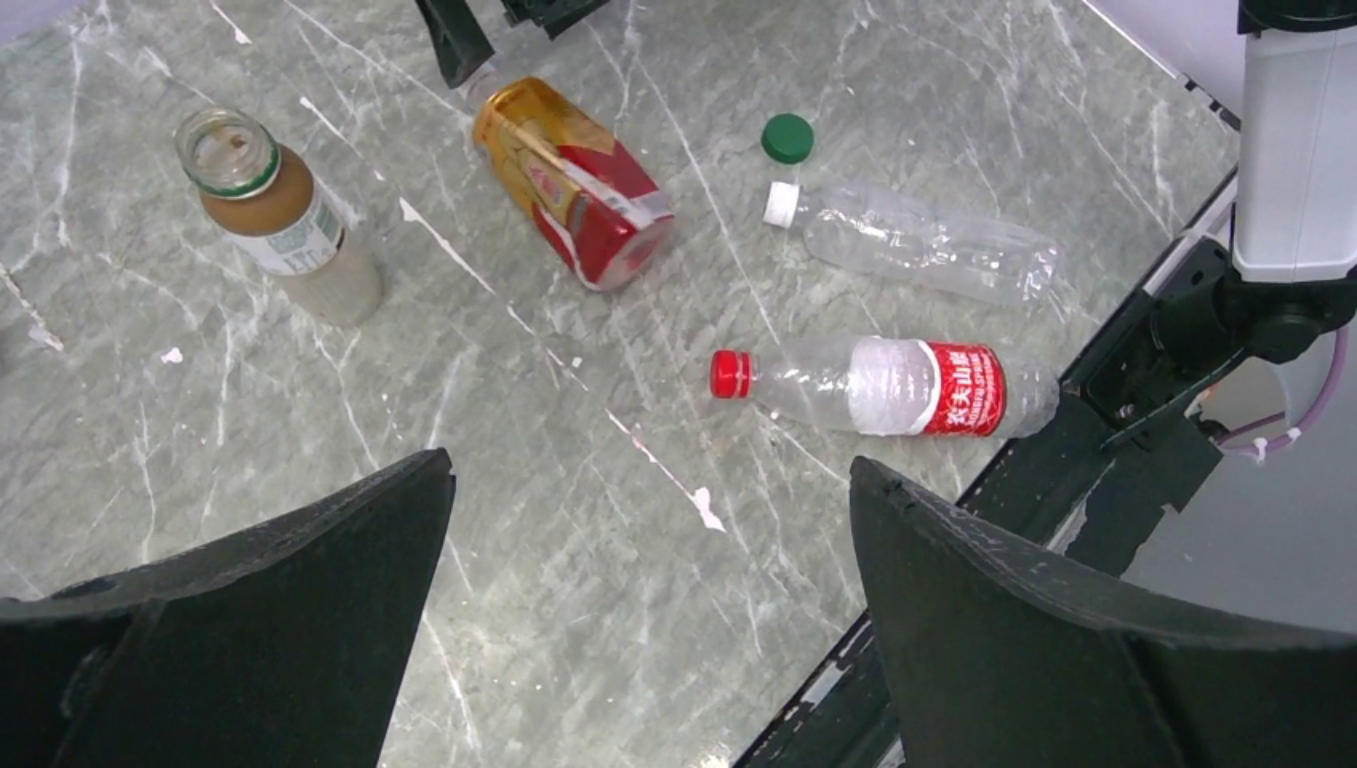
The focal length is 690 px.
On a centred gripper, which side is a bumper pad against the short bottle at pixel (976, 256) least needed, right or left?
left

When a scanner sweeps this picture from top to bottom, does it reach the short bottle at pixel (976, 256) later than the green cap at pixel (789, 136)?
yes

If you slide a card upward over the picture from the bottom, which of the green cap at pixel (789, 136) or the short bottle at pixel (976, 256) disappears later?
the green cap

